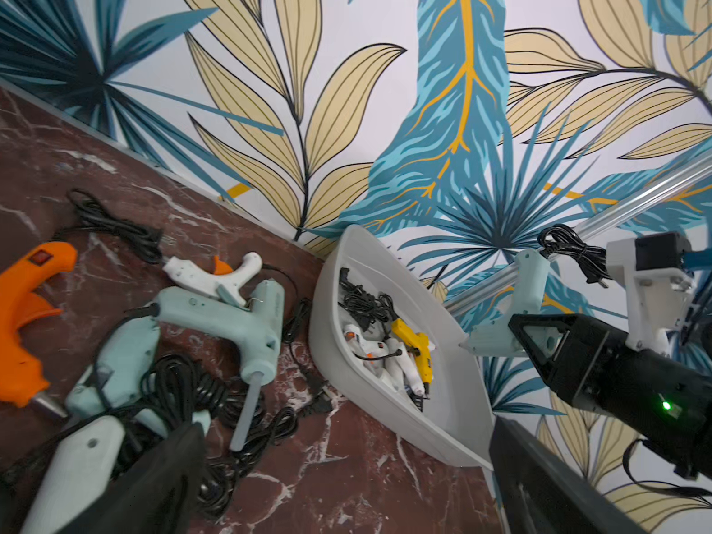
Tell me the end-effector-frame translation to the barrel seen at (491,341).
Right 16.7 cm / down 14.8 cm / forward 21.3 cm.
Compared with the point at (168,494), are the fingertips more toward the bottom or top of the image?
Top.
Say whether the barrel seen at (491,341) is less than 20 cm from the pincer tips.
No.
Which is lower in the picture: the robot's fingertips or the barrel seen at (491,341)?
The robot's fingertips.
